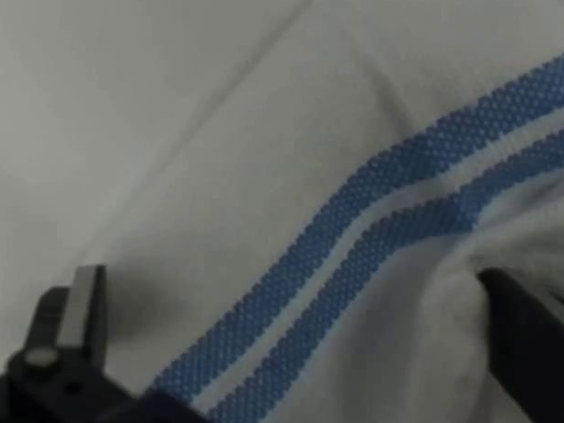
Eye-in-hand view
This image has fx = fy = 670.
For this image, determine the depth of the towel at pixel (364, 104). 16.5 centimeters
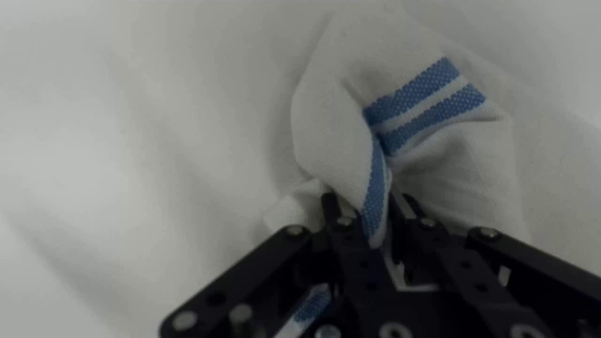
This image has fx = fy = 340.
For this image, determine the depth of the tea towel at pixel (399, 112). 15.2 centimeters
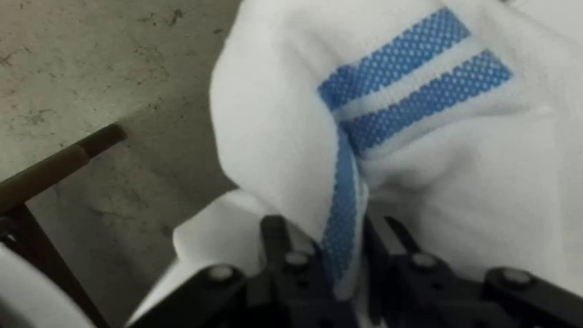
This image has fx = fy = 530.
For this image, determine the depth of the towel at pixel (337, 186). 15.7 centimeters
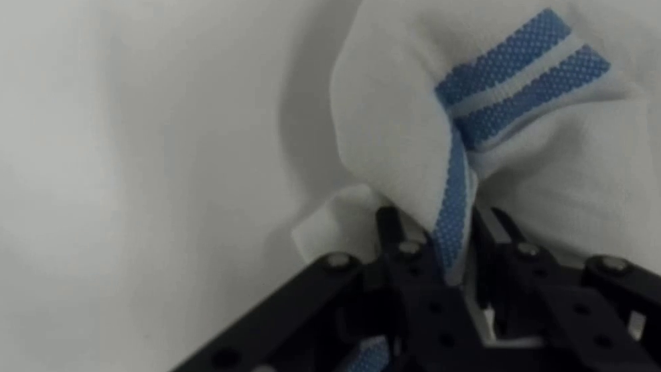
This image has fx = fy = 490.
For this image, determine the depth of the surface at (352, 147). 16.6 centimeters
